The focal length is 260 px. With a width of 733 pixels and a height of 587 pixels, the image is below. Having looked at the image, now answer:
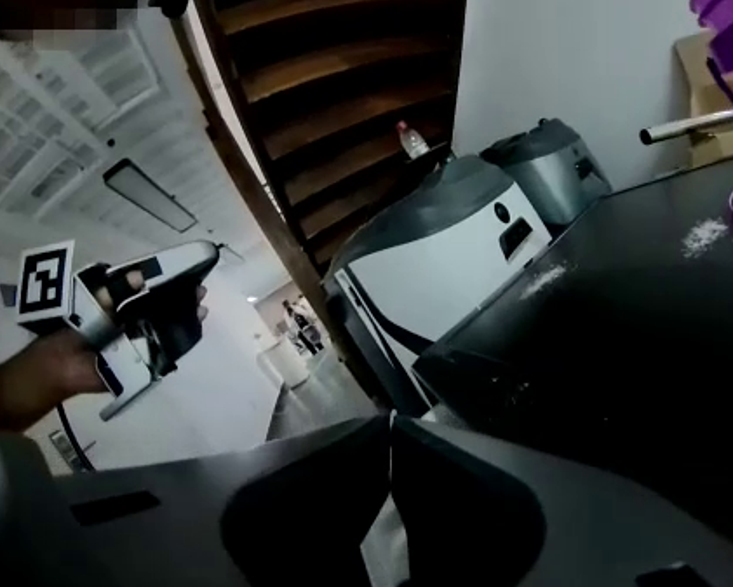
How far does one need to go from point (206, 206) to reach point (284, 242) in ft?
6.457

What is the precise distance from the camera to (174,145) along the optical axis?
65.43 inches

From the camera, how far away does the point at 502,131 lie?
127.2cm

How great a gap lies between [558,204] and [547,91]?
27.68 inches

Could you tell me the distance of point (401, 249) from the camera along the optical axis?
20.35 inches

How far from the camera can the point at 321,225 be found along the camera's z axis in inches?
61.97

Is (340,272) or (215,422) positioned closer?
(340,272)

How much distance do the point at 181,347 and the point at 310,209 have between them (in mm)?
1434

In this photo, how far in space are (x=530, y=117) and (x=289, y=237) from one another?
1526mm

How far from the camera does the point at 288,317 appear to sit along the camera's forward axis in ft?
14.366

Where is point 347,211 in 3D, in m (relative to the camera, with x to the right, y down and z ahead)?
(-0.124, -0.511, 1.611)

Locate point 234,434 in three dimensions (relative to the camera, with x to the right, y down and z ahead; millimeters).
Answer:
(-1212, 1263, 2120)

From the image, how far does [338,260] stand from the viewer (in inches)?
28.65

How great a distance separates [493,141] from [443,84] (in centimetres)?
47.0

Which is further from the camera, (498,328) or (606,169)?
(606,169)

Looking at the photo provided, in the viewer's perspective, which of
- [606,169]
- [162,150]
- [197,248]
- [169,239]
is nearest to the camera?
[197,248]

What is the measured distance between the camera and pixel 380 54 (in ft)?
3.193

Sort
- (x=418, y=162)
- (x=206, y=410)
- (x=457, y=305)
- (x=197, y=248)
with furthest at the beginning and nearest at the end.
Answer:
(x=206, y=410) > (x=418, y=162) > (x=457, y=305) > (x=197, y=248)

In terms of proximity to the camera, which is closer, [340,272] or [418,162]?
[418,162]

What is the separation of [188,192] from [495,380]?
3.055 meters

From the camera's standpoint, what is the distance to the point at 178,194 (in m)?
2.245

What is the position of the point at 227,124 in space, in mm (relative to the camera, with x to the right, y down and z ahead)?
(-775, -909, 1221)

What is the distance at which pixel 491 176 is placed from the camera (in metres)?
0.560
